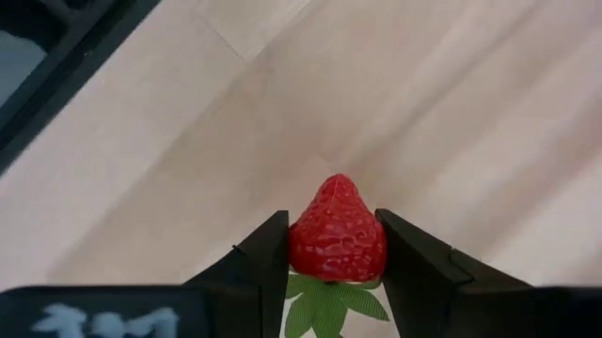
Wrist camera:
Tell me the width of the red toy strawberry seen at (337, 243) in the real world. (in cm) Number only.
2.7
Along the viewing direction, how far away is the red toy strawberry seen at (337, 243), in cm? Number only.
8.5
